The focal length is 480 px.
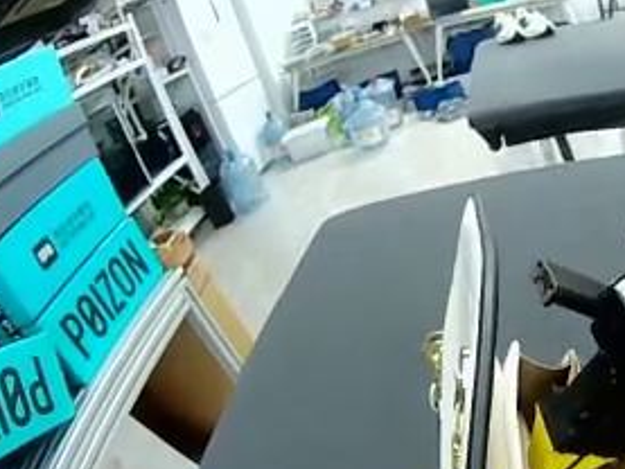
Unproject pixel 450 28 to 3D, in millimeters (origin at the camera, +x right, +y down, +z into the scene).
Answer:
(1195, -2078, 4296)

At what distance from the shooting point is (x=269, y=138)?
456.7 centimetres

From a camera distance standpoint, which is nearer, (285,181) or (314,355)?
(314,355)

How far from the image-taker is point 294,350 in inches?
22.00

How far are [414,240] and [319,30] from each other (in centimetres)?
503.1

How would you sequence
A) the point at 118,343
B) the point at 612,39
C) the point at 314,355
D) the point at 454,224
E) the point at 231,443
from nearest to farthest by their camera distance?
1. the point at 231,443
2. the point at 314,355
3. the point at 454,224
4. the point at 118,343
5. the point at 612,39

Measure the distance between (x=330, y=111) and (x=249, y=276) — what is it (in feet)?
6.625

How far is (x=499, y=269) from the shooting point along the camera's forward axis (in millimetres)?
513

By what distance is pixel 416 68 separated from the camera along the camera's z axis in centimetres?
458.0

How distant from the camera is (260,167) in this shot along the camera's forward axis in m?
4.475

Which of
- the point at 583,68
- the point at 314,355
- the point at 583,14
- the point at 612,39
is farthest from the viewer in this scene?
the point at 583,14

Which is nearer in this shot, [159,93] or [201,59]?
[159,93]

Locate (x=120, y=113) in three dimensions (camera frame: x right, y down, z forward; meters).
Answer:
(-1.532, -0.948, 3.424)

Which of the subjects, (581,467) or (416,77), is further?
(416,77)

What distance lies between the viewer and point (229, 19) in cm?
461.3

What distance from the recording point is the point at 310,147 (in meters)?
4.350

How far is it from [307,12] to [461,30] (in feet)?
5.996

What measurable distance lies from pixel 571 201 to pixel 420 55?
4.352m

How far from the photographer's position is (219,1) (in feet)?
14.871

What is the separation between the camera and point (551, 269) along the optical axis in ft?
0.430

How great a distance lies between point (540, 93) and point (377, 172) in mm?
2393

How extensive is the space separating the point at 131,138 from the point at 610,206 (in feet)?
11.440

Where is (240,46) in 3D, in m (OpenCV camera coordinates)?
(-0.859, -1.938, 4.699)
